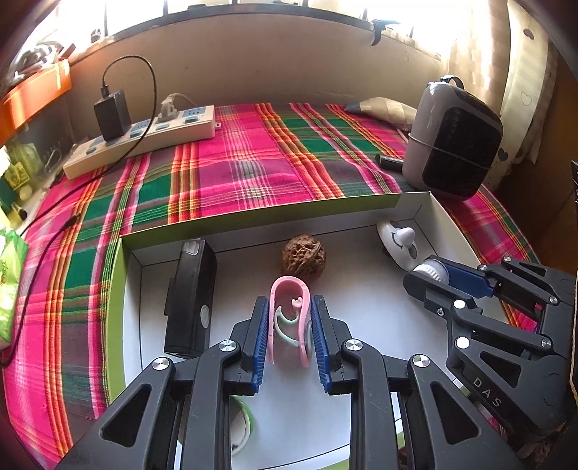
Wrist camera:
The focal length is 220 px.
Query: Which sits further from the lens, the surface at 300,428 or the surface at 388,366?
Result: The surface at 300,428.
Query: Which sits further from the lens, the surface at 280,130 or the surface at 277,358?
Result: The surface at 280,130.
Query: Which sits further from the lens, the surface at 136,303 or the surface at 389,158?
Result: The surface at 389,158.
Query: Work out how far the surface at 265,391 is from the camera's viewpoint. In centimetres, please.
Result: 9.9 cm.
